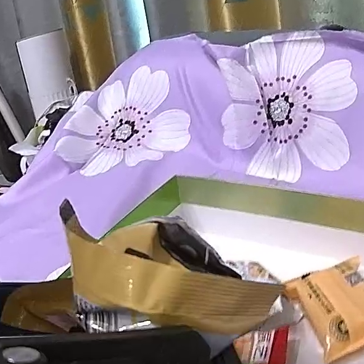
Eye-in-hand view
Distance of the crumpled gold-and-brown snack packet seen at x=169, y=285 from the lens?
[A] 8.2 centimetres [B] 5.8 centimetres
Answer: A
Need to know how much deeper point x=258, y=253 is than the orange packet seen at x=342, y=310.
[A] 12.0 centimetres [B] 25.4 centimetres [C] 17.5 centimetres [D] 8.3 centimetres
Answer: A
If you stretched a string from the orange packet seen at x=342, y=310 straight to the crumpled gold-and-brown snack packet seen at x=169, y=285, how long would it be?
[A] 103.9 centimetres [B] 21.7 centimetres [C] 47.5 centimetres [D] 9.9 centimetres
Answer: B
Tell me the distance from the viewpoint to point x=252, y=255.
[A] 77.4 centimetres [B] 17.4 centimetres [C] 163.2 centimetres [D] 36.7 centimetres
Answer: D
